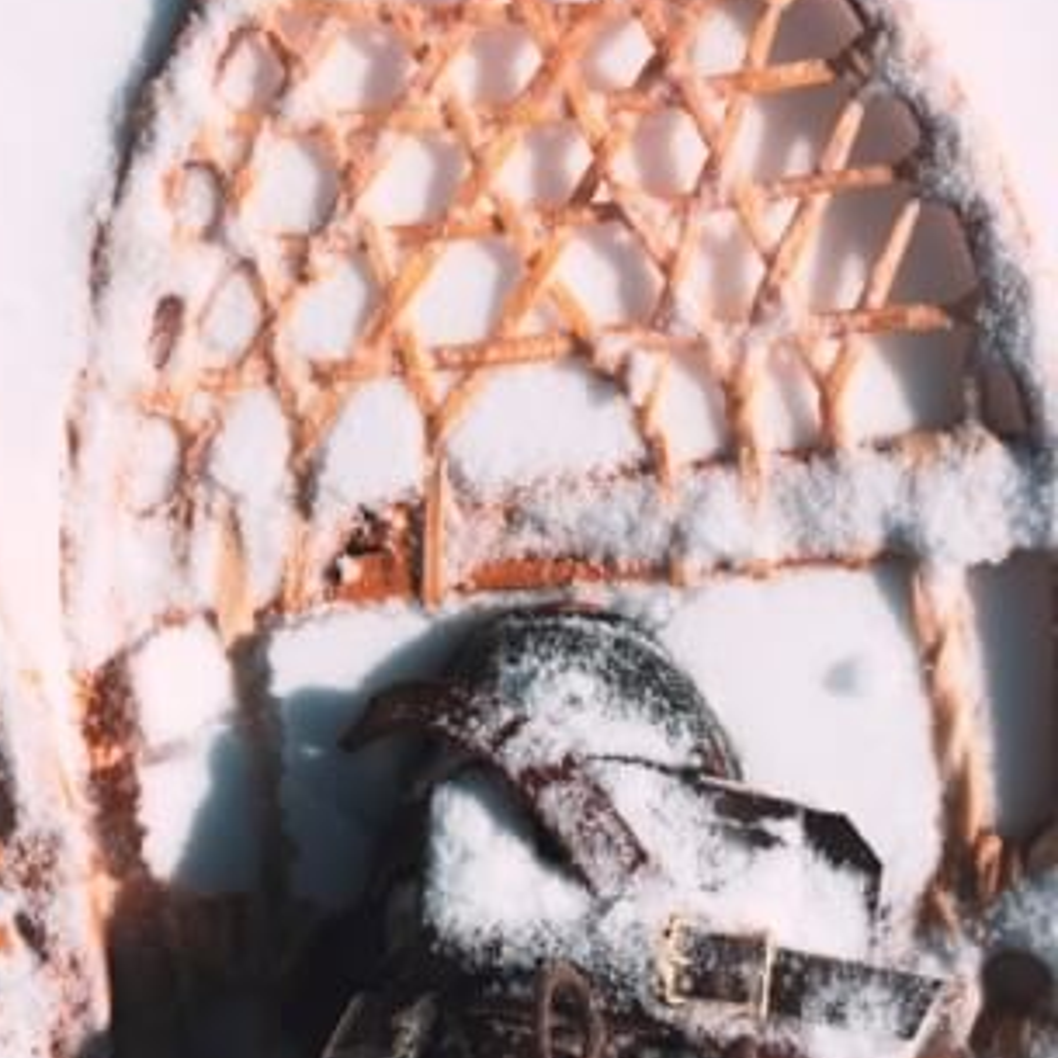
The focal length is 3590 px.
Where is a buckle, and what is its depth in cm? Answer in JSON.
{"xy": [716, 969], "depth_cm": 89.2}
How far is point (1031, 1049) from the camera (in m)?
0.94
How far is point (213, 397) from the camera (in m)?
0.94
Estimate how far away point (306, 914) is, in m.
0.95
